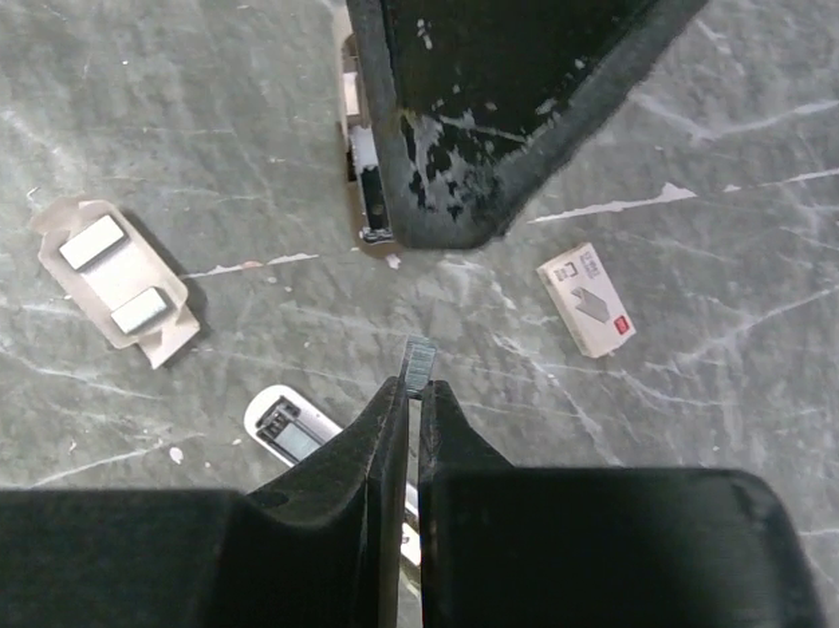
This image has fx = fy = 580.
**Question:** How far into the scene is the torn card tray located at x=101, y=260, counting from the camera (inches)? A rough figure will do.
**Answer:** 11

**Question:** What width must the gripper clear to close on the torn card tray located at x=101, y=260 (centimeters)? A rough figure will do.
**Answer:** 4

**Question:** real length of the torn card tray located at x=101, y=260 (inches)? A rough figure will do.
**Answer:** 3

